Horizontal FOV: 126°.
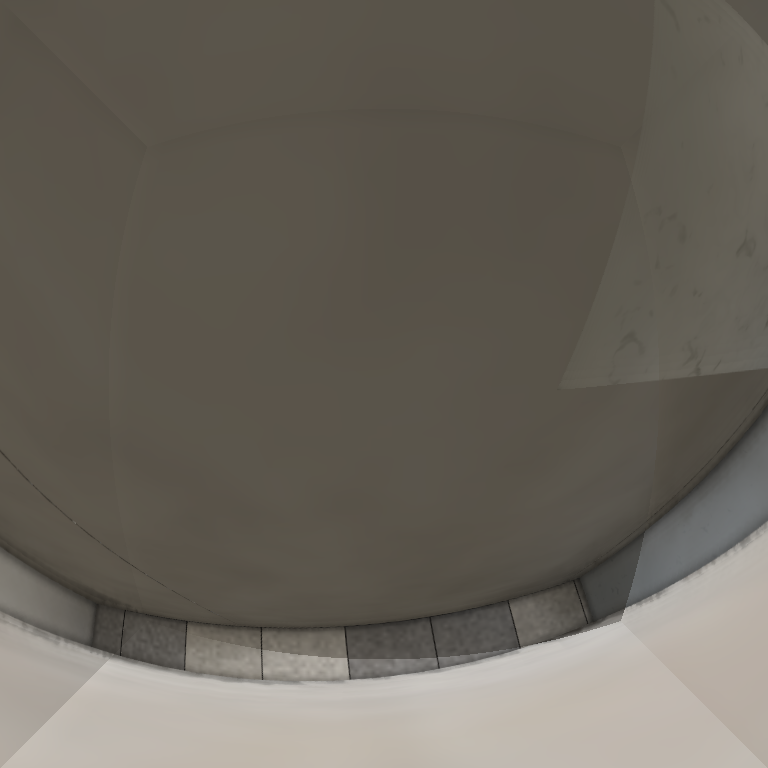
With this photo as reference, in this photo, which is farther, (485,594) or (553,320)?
(485,594)

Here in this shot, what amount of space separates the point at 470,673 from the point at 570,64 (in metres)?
0.584

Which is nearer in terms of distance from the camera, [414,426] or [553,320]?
[553,320]

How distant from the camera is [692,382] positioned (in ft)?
0.983

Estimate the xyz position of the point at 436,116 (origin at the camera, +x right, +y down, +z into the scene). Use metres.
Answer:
(0.024, -0.124, 0.128)

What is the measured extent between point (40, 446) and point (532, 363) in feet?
1.589

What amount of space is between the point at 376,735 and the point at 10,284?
321 mm

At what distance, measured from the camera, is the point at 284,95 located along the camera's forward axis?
4.46 inches

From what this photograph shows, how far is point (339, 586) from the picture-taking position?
0.592m

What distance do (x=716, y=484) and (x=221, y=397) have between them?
100.9cm

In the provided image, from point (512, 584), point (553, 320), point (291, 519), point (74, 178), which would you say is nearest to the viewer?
point (74, 178)

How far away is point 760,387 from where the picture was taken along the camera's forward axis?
0.356 metres

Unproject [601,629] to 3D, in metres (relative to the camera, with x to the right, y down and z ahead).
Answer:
(0.305, 0.344, 0.339)

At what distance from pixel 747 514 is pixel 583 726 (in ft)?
2.984

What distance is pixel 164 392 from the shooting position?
0.220m

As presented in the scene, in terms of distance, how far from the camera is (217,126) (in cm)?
11.7

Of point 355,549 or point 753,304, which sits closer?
point 753,304

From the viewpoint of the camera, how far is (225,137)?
12.2cm

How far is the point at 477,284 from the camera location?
0.195m

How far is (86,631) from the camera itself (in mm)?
767

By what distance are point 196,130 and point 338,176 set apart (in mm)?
74

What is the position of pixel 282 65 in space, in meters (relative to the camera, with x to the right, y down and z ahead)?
(-0.044, -0.138, 0.103)

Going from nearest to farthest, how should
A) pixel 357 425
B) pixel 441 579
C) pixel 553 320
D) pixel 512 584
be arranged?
pixel 553 320, pixel 357 425, pixel 441 579, pixel 512 584
